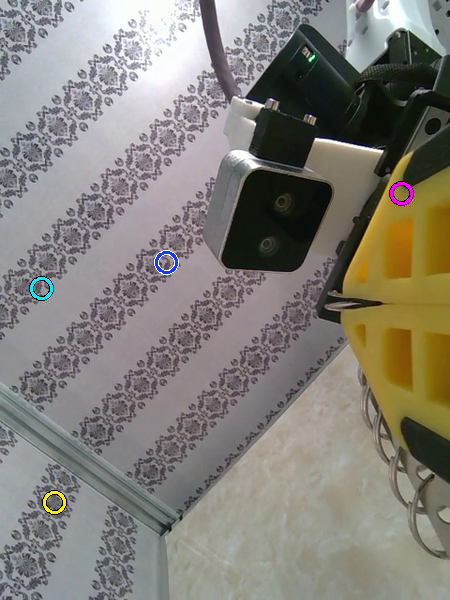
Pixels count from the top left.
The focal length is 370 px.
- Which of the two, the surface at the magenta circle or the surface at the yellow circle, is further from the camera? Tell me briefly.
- Probably the surface at the yellow circle.
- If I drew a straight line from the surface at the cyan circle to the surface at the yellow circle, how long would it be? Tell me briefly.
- roughly 34.8 cm
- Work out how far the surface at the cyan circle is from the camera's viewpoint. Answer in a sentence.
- That's 63.4 cm.
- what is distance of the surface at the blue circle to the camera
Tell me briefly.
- 66.8 cm or so.
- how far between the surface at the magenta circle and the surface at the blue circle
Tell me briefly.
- roughly 62.2 cm
